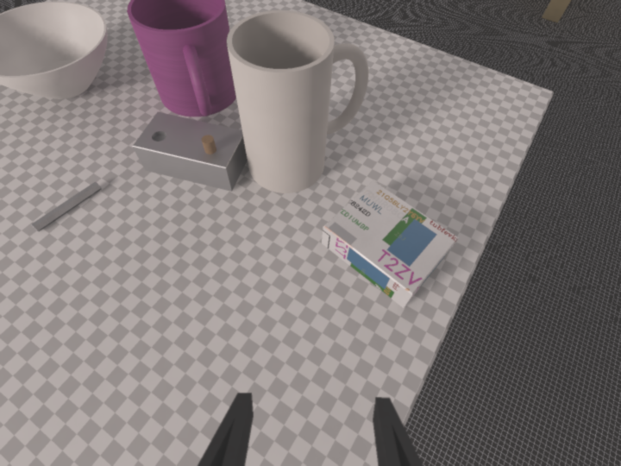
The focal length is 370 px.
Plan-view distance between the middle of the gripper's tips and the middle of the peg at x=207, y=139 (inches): 8.1 inches
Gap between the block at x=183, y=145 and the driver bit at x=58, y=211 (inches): 1.4 inches
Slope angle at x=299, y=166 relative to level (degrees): 90 deg
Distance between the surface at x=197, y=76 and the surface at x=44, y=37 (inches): 8.3 inches
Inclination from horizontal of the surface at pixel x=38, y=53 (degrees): 49 deg
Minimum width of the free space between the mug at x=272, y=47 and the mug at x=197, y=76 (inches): 1.4 inches
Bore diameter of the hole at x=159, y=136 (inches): 0.5 inches
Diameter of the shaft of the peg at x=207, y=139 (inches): 0.4 inches
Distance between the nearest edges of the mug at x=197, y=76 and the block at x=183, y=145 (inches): 0.3 inches
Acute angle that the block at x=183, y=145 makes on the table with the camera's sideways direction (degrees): 16 deg
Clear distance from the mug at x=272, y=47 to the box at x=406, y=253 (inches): 1.7 inches
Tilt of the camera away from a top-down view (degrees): 31 deg
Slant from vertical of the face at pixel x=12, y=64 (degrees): 39 deg
